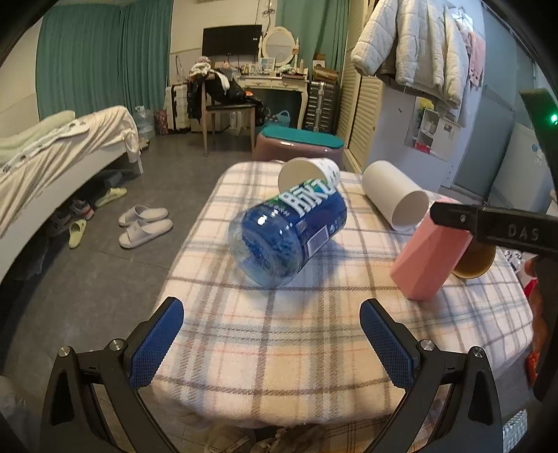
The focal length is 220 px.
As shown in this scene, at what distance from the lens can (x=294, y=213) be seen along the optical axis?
0.546 ft

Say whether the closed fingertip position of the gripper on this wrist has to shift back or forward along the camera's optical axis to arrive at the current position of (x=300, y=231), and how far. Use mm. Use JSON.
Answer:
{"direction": "forward", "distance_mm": 30}

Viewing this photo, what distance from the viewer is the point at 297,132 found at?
761 millimetres

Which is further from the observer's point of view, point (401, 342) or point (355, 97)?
point (355, 97)

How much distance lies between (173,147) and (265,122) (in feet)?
3.340

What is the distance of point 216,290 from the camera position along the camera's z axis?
0.601 feet

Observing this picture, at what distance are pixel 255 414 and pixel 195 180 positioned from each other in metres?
1.470

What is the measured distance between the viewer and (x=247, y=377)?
13.0 cm

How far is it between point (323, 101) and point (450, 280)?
2.230 meters

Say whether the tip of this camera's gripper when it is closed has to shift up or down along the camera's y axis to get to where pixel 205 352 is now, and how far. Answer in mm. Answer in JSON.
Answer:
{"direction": "down", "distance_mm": 51}

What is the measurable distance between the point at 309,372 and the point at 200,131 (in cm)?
275.2

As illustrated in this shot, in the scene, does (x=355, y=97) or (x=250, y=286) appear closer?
(x=250, y=286)

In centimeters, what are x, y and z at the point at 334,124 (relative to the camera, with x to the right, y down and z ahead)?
(69.9, -125.6, 204.0)

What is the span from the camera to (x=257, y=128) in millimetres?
1611

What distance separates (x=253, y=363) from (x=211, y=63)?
269.9 centimetres

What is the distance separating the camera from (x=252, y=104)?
57.44 inches

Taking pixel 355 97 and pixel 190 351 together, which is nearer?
pixel 190 351

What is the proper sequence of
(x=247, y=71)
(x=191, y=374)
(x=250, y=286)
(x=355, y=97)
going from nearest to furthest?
(x=191, y=374) → (x=250, y=286) → (x=355, y=97) → (x=247, y=71)

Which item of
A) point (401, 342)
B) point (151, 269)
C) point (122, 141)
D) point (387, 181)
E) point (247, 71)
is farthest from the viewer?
point (247, 71)

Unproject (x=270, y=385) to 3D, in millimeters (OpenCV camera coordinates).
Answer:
(0, 104, 126)

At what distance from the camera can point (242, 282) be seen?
0.629 feet

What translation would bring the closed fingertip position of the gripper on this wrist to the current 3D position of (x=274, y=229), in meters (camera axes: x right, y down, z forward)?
(0.003, -0.042, 0.027)

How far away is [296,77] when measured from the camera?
172.4 cm

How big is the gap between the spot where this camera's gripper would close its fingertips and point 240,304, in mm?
56

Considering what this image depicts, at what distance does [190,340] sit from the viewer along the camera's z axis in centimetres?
14.6

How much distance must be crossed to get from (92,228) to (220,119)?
6.095ft

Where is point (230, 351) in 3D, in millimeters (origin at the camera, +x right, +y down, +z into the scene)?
(-30, 85, 144)
